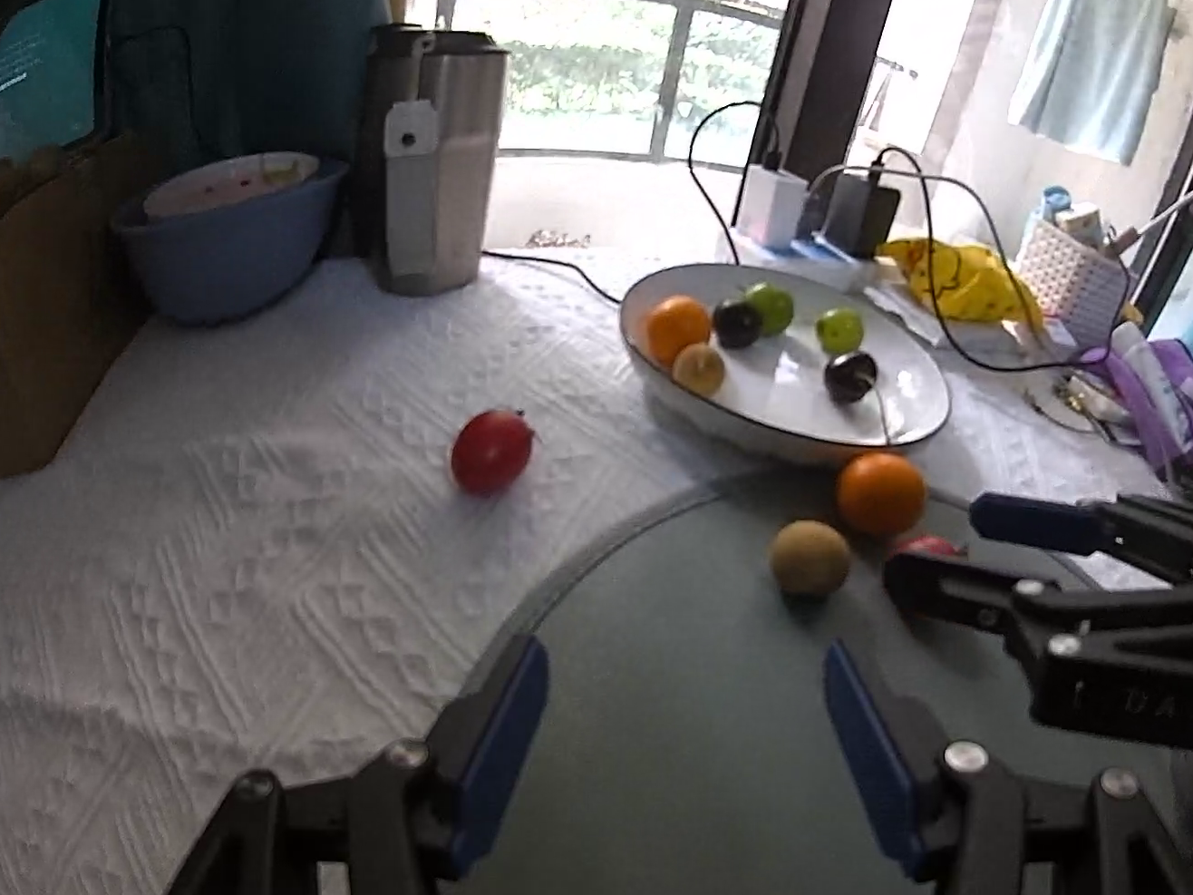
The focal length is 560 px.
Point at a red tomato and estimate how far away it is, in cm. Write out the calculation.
Position in the image: (490, 449)
Opposite edges: (454, 476), (529, 426)
Span in the image = sqrt((529 - 454)^2 + (476 - 426)^2) = 90 px
Physical span: about 3.2 cm
Distance = focal length * physical span / span in the image = 560 * 3.2 / 90 = 19.9 cm
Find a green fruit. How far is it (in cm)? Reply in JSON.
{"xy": [772, 301], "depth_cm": 29.9}
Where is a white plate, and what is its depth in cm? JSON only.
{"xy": [772, 403], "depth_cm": 26.5}
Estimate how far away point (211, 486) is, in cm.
16.6
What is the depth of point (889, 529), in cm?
20.5
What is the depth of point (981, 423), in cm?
31.2
